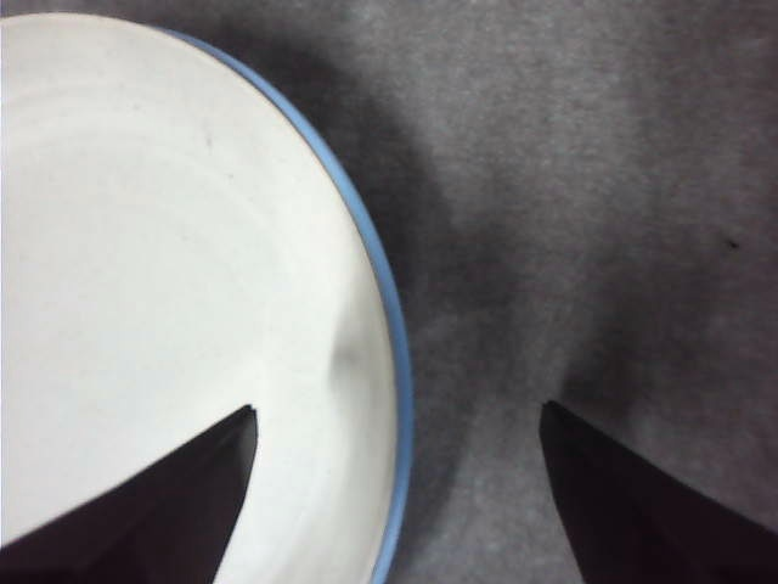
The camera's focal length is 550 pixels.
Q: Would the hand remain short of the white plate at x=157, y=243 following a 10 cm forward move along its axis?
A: no
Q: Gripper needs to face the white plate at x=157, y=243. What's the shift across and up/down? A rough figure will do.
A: 7 cm to the left / 3 cm up
